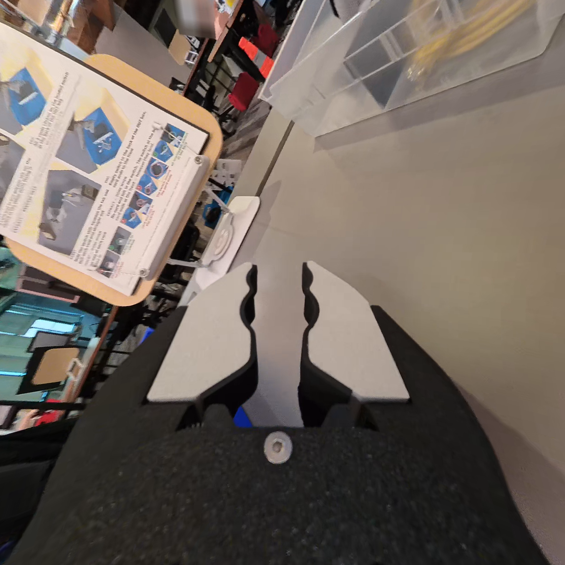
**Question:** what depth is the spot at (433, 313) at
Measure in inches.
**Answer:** 6.6

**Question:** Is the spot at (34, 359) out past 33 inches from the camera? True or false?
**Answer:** True.

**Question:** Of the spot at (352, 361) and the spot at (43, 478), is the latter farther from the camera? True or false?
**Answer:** True.

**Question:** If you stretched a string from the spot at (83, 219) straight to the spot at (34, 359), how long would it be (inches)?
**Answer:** 98.3

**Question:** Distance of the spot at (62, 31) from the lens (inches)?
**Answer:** 155.0

